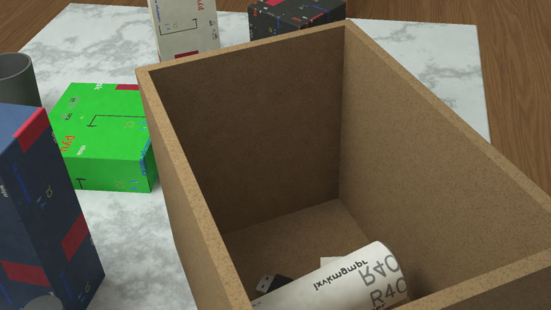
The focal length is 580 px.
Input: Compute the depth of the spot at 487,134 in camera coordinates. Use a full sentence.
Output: The estimated depth of the spot at 487,134 from the camera is 746 mm.
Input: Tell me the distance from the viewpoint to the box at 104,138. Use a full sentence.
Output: From the viewpoint of this photo, the box at 104,138 is 687 mm away.
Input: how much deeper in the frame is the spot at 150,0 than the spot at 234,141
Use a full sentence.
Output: The distance from the camera to the spot at 150,0 minus the distance to the spot at 234,141 comes out to 180 mm.
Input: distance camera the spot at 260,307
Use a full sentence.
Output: The spot at 260,307 is at a depth of 464 mm.
